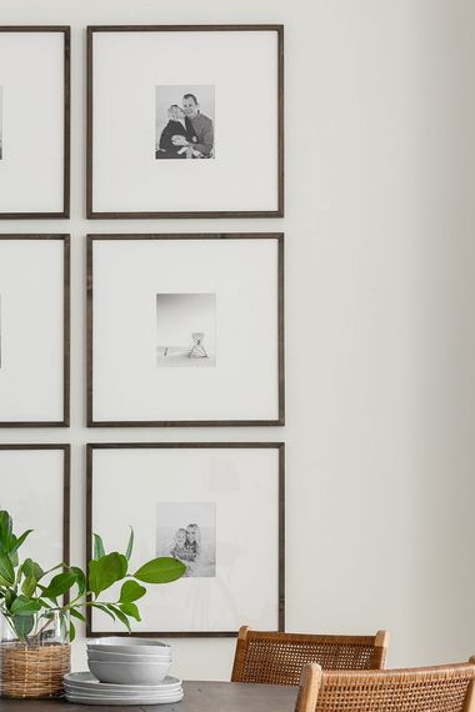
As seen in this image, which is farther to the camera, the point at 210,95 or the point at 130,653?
the point at 210,95

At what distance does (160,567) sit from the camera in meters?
2.69

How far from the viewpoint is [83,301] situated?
3970 millimetres

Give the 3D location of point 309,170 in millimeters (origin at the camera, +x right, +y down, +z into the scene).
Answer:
(225, -573, 3996)

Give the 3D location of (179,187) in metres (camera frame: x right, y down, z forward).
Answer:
(-0.18, -0.52, 3.99)

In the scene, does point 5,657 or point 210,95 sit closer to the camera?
point 5,657

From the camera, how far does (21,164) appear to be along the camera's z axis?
13.2 ft

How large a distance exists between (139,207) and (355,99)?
75 centimetres

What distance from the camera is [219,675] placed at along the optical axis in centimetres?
382

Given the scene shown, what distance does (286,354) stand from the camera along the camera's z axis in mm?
3937

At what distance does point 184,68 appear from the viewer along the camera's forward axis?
158 inches

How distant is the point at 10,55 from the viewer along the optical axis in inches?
159

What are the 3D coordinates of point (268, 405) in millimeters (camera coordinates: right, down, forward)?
(95, 153, 3907)

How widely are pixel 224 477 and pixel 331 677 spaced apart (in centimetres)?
179

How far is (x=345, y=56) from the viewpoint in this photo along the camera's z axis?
13.2 feet

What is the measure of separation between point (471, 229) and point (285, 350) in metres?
0.69

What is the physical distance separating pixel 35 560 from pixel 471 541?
135cm

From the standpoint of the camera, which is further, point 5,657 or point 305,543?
point 305,543

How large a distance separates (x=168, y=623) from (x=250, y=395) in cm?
75

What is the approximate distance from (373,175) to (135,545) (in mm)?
1359

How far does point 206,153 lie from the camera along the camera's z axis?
13.1ft
